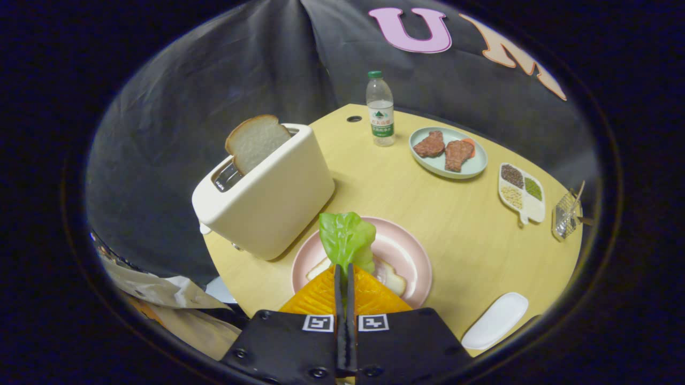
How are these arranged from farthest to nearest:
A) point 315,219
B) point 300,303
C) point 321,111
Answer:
point 321,111 → point 315,219 → point 300,303

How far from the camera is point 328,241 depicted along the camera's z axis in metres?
0.15

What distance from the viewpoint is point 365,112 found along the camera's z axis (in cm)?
60.7

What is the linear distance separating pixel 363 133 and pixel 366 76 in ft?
1.23

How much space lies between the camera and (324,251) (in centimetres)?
27.1

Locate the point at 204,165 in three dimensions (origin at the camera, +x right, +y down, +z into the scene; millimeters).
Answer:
(-608, -166, 559)

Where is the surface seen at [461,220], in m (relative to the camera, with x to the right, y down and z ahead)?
(0.214, 0.045, 0.275)

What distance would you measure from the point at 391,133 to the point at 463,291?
0.42m

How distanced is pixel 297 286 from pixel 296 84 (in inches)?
34.38

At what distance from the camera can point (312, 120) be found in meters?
0.81

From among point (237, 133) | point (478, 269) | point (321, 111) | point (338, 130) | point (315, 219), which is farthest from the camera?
point (321, 111)

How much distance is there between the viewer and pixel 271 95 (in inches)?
23.19

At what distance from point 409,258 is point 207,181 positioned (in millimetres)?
338

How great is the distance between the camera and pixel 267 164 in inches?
7.83

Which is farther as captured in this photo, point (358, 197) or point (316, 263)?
point (358, 197)

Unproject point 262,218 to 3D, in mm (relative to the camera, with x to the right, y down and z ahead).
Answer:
(-116, 30, 222)

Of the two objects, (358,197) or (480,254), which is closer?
(480,254)

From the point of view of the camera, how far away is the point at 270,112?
643 millimetres

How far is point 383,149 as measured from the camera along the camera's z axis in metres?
0.44

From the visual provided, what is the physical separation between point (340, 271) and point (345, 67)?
86.6cm

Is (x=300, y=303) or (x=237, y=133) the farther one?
(x=237, y=133)

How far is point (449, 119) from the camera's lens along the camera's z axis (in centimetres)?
50.6

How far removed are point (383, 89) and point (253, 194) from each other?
35.4 cm
